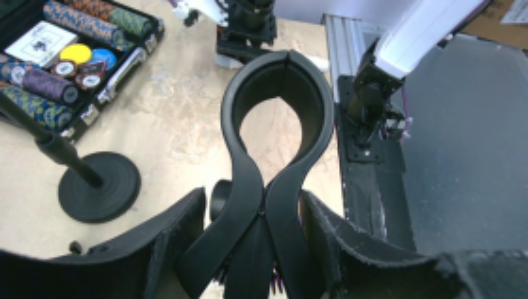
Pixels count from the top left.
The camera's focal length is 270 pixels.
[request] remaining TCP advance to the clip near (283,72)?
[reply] 31 mm
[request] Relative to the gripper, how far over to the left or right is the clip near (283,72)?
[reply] right by 15 mm
